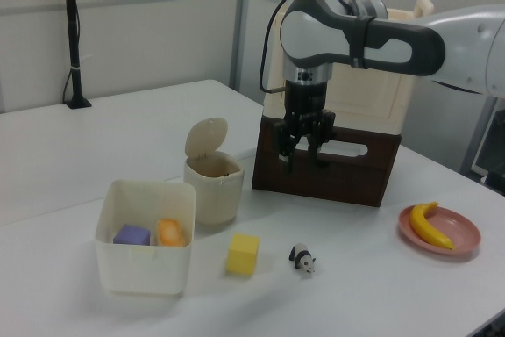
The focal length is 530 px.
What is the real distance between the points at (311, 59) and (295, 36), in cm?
4.0
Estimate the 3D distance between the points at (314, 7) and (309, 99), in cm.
20.7
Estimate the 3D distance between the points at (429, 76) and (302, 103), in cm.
28.9
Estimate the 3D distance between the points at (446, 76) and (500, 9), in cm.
9.4
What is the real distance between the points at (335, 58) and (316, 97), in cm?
19.1
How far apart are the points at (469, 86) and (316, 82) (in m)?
0.306
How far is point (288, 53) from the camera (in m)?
0.799
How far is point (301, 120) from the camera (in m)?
0.973
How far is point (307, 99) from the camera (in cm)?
93.3
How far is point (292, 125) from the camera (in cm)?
96.7
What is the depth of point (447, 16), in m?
0.662
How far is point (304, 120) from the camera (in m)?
0.978
